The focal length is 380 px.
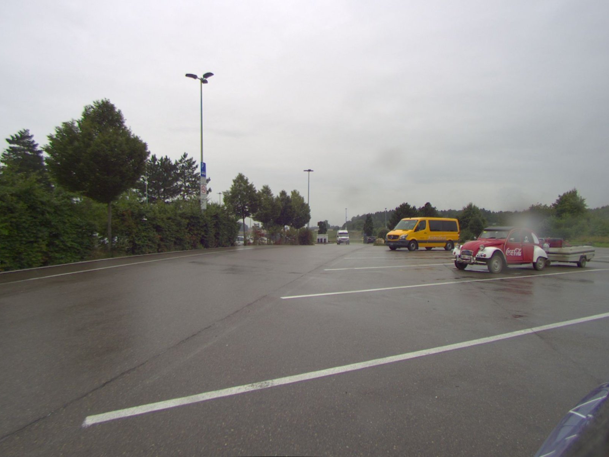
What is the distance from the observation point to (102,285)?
8.13m

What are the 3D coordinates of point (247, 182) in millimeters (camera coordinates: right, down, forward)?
(-4420, -3467, 29046)

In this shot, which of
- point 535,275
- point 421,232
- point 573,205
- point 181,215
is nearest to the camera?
point 535,275

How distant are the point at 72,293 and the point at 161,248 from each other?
1083 cm

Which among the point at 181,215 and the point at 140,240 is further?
the point at 181,215

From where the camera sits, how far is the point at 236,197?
28.1 m

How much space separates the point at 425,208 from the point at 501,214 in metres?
24.7

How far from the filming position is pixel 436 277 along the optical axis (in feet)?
35.9

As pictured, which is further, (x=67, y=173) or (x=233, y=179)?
(x=233, y=179)

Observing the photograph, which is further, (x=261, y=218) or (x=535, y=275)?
(x=261, y=218)

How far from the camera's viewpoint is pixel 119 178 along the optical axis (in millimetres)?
14287

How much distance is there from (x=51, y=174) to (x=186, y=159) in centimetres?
3848

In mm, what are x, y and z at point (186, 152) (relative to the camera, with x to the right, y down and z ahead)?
(-16377, -10173, 51237)

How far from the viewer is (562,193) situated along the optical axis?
78.5 meters

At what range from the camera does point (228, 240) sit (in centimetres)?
2517

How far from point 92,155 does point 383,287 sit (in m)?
11.6

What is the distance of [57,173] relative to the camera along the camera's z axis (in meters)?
14.1

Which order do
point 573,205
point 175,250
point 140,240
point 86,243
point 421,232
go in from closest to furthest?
point 86,243 < point 140,240 < point 175,250 < point 421,232 < point 573,205

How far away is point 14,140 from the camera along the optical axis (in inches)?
1706

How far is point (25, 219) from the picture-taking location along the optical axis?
10.9 m

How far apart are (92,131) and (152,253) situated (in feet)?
18.2

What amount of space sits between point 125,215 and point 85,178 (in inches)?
90.9

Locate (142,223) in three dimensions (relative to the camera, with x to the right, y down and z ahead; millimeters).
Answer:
(-7362, -207, 16640)
